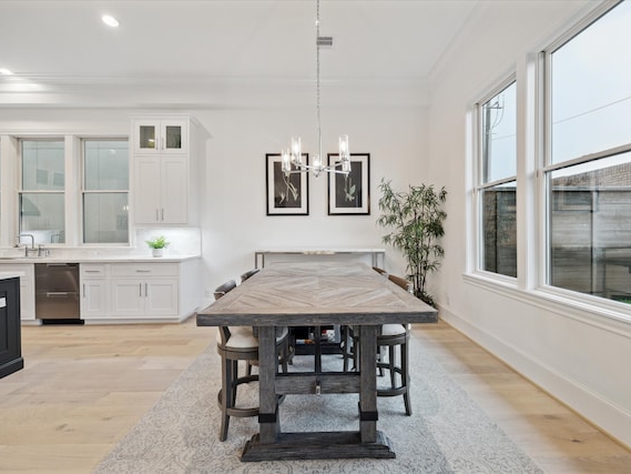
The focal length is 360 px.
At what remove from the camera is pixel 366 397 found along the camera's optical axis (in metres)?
1.84

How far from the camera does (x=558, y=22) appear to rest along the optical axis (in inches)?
92.9

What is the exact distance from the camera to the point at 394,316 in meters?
1.58

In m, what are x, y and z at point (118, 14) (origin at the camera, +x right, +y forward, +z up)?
(-1.93, 3.52, 2.16)

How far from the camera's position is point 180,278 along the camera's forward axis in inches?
179

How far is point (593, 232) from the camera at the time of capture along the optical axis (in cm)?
222

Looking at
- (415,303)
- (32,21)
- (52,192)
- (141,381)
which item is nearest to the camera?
(415,303)

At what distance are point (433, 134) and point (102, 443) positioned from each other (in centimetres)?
481

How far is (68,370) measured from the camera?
3106 millimetres

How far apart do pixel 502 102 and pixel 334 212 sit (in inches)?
98.7

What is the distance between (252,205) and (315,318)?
148 inches

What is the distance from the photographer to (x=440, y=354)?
3294mm

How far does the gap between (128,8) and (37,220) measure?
339 cm

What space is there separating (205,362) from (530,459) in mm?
2501

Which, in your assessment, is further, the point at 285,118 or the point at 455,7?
the point at 285,118

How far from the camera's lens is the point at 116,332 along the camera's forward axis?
4.25 m

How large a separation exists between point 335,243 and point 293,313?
11.7 ft

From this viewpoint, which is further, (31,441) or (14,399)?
(14,399)

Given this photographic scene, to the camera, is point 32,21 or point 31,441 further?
point 32,21

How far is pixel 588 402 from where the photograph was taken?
2.11 meters

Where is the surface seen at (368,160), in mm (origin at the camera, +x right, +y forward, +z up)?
(770, 5132, 1103)

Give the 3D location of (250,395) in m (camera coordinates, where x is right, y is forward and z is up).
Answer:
(-0.46, 2.54, -1.13)

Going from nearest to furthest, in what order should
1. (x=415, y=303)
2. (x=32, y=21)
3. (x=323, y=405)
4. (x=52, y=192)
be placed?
(x=415, y=303) → (x=323, y=405) → (x=32, y=21) → (x=52, y=192)
